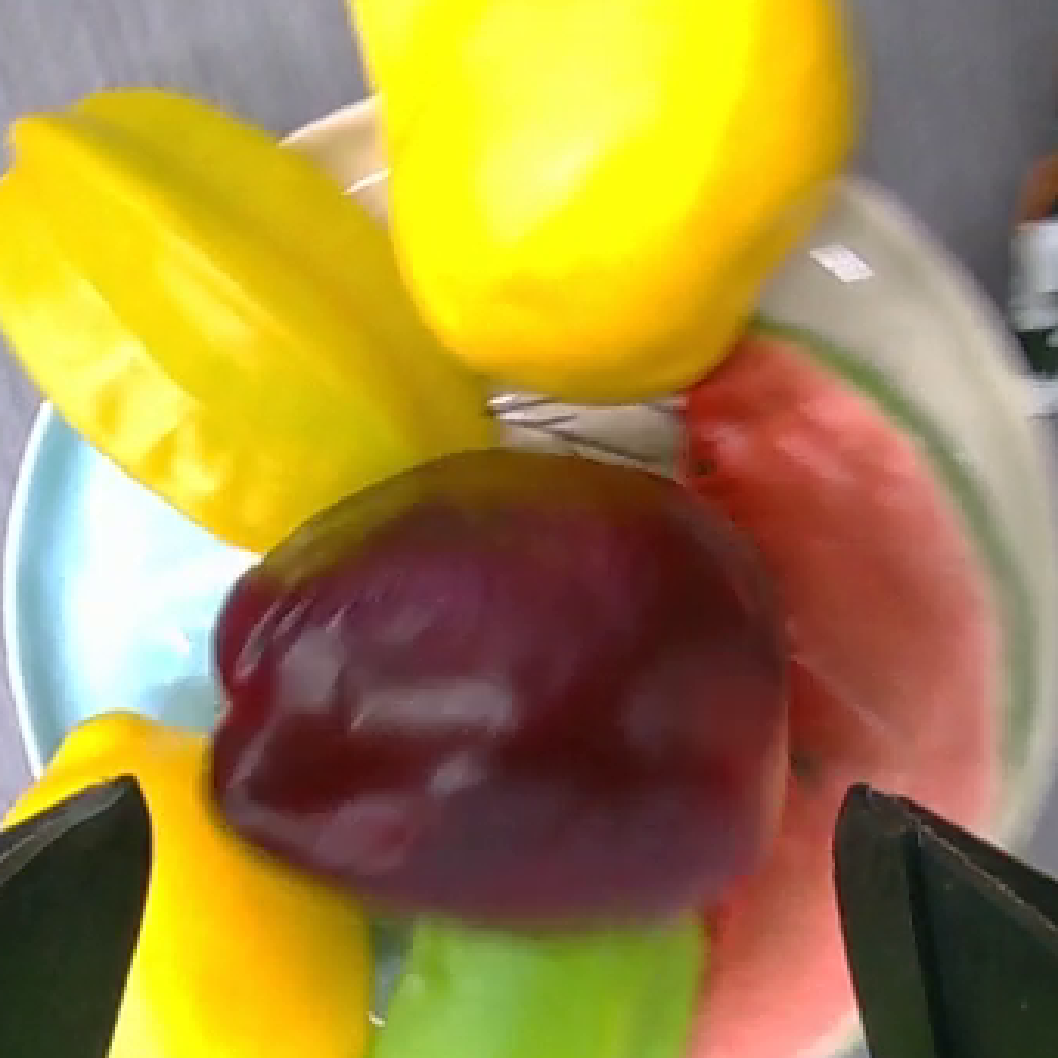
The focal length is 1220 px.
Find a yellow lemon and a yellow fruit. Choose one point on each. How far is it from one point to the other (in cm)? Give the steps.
Yellow lemon: pixel (618, 110), depth ≈ 16.2 cm
Yellow fruit: pixel (240, 1040), depth ≈ 19.8 cm
Offset across the image ≈ 14.8 cm
Depth offset = 19.8 - 16.2 = 3.6 cm
Straight-line distance = sqrt(offset across the image^2 + depth offset^2) = sqrt(14.8^2 + 3.6^2) = 15.2 cm
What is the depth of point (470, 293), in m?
0.180
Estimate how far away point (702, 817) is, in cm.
16.6
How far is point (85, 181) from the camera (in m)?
0.182
